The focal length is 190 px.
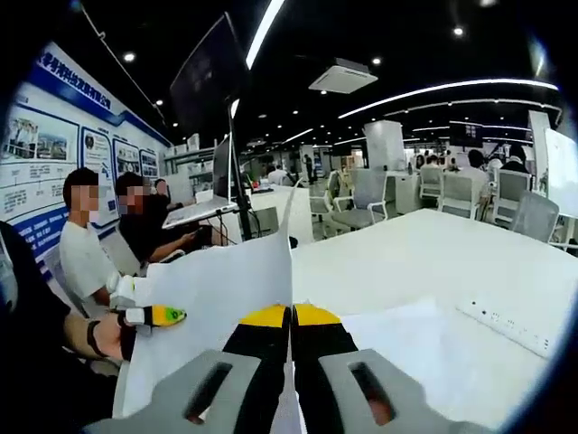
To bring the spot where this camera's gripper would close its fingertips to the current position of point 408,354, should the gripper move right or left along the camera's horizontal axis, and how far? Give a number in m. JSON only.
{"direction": "right", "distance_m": 0.151}

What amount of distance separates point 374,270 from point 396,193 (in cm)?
331.7

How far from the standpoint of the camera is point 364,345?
0.213 m

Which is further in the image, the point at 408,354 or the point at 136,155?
the point at 136,155

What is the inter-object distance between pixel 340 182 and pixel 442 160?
239.7 centimetres

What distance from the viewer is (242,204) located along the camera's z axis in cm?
78.2

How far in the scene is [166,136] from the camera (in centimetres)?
403.2

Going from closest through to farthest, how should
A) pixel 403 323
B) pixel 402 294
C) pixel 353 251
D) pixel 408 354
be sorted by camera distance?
pixel 408 354, pixel 403 323, pixel 402 294, pixel 353 251

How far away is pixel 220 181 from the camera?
0.729 meters

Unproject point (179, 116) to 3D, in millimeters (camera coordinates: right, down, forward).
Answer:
(-596, -562, 795)

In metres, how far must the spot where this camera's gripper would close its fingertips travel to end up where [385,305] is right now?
0.243

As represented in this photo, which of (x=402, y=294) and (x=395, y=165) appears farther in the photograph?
(x=395, y=165)

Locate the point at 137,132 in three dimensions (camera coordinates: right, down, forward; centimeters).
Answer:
(-272.8, -157.4, 234.1)

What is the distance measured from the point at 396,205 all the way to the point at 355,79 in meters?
2.403

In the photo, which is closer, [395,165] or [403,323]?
[403,323]

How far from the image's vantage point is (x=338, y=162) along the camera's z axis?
515.7cm

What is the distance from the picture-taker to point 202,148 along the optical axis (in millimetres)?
4190

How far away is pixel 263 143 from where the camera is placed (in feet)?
16.451

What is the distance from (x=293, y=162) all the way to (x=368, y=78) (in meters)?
3.393

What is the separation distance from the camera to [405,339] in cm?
19.9

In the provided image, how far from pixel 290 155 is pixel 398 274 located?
541.1 cm

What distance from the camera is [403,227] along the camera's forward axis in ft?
2.026

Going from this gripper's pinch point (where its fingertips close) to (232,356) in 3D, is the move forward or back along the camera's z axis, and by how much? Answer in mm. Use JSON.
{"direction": "back", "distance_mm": 62}

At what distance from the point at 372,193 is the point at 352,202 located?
0.364m

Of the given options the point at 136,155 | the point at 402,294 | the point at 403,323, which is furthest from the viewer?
the point at 136,155

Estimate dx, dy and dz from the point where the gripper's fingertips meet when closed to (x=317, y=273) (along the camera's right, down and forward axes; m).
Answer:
(0.054, 0.069, 0.301)

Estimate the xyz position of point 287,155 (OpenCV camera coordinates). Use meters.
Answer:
(-0.050, -1.896, 5.359)
